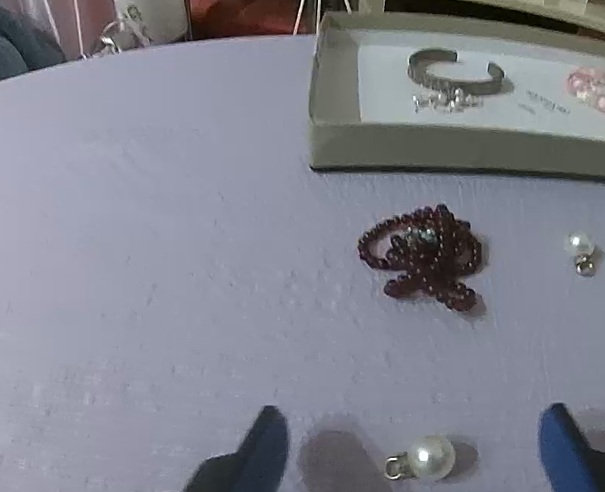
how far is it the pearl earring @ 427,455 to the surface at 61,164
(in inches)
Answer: 10.1 inches
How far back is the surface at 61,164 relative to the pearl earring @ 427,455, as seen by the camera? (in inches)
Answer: 5.6 inches
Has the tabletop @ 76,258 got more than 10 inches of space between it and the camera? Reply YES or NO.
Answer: NO
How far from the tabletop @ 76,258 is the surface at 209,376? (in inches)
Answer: 3.7 inches
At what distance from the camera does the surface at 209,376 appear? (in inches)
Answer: 5.8 inches
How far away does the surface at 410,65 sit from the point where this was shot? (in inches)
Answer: 11.7 inches
